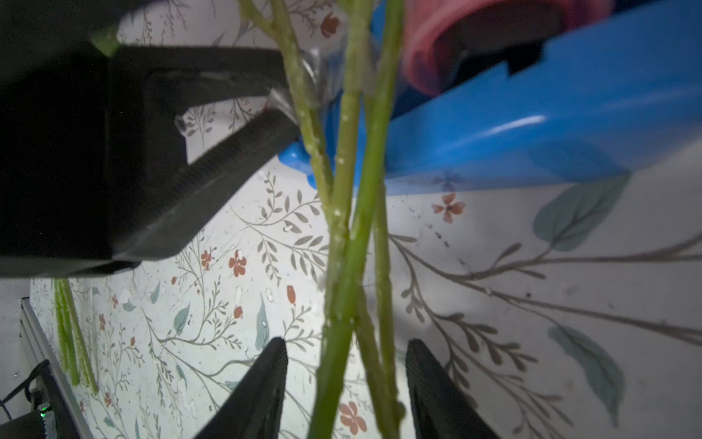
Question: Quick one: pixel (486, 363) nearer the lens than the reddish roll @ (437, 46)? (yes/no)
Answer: No.

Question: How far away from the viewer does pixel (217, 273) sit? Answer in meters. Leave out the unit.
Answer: 0.173

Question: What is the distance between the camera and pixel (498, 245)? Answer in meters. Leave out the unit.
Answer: 0.089

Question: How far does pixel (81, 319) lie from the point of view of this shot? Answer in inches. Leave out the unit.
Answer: 12.6

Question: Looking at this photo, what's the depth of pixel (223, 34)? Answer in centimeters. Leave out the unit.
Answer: 17.3

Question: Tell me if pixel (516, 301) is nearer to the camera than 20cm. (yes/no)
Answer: Yes.

